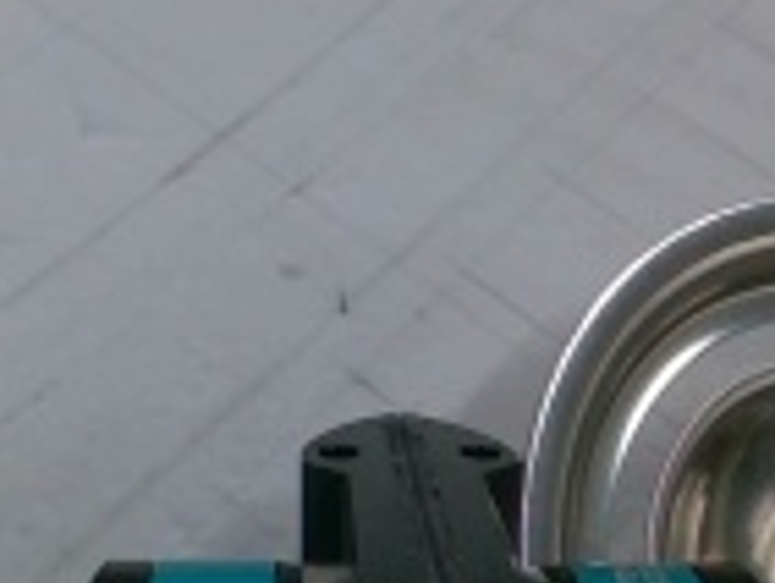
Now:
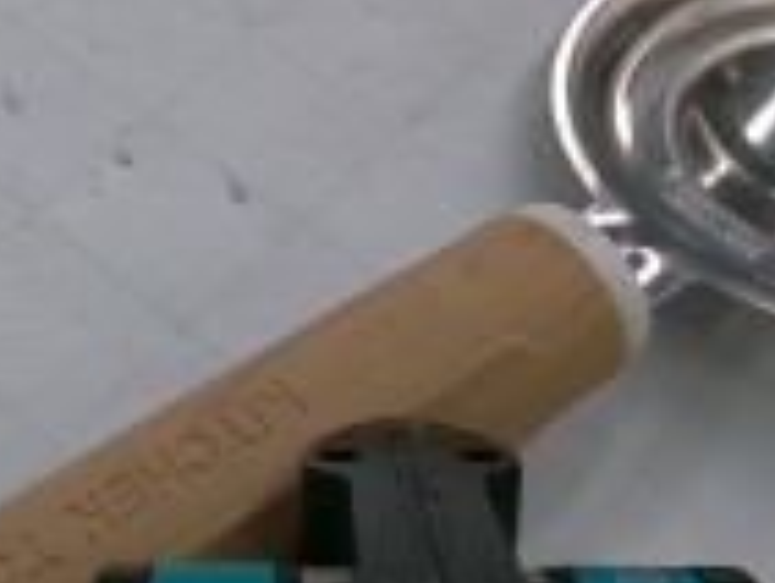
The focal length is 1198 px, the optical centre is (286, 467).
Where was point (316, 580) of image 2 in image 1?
on the gripper
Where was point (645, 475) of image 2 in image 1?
out of view
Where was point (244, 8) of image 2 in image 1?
out of view
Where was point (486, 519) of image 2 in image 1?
on the gripper
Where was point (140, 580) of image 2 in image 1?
on the gripper
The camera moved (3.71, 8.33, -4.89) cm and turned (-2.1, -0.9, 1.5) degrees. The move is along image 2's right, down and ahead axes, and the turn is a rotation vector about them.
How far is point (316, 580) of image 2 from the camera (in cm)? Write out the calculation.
Same point in image 1: it moves with the camera, so can't triangulate
Estimated depth ~ 8.0 cm
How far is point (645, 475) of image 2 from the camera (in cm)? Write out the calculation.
Same point in image 1: out of view, so can't triangulate
Estimated depth ~ 12.9 cm
